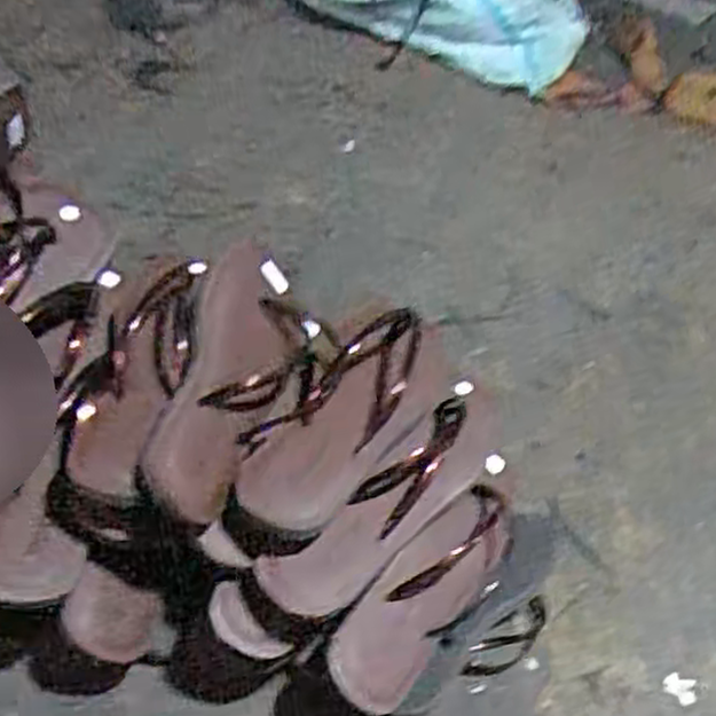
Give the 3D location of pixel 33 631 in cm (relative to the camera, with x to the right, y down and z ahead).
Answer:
(-20.9, 18.1, 57.9)

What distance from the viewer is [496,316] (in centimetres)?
106.9

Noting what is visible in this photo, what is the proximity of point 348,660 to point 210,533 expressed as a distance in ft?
0.42

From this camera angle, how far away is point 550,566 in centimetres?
76.4

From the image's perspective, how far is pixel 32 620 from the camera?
57.7cm

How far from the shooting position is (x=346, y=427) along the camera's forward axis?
0.62 metres

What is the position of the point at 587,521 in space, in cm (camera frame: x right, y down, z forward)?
(22.1, 15.8, 81.6)

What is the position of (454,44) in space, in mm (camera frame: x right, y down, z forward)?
(169, -508, 1568)

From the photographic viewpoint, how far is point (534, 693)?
0.67 metres

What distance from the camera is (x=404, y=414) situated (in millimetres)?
633

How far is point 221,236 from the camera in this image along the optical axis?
122.4 centimetres

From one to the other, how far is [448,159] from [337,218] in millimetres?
204

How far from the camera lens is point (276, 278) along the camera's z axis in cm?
70.2

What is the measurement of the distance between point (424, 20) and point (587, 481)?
94.3cm

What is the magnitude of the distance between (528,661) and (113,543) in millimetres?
341

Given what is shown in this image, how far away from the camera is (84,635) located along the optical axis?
58.9cm
